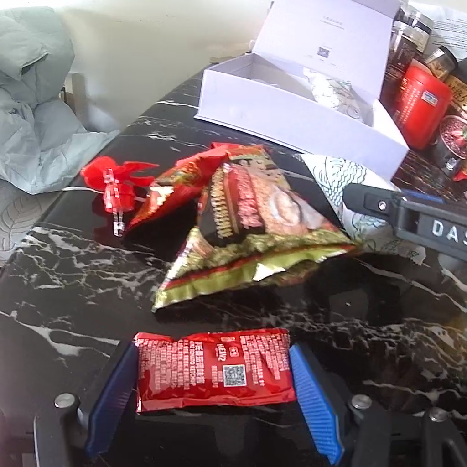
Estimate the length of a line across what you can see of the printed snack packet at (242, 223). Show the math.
Real span ~ 5.9 cm
Endpoints: (231, 163), (254, 283)
Apparent span = sqrt((254 - 231)**2 + (283 - 163)**2) = 122 px
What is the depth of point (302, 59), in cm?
35.0
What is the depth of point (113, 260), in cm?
15.5
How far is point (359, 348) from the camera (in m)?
0.145
